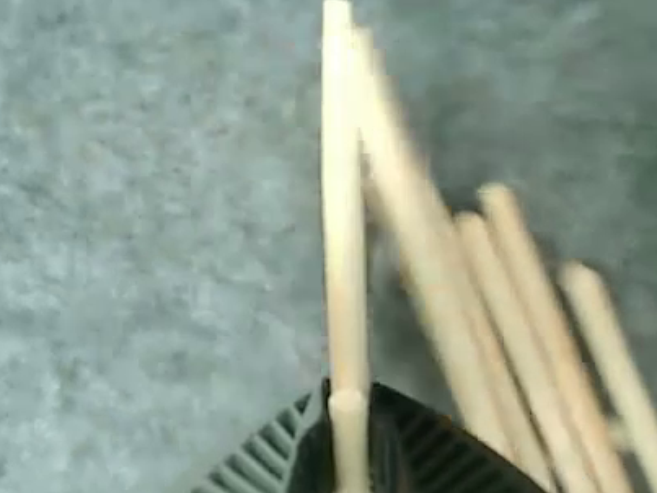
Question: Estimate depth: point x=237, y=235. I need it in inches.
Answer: Depth: 5.2 in.

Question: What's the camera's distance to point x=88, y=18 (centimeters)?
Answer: The depth is 11.9 cm.

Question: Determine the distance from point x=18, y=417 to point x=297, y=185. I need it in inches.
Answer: Best guess: 2.9 in.

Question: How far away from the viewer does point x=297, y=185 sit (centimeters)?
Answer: Estimated at 12.8 cm.

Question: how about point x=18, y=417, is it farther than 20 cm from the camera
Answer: no

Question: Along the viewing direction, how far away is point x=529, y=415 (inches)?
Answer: That's 5.3 in.

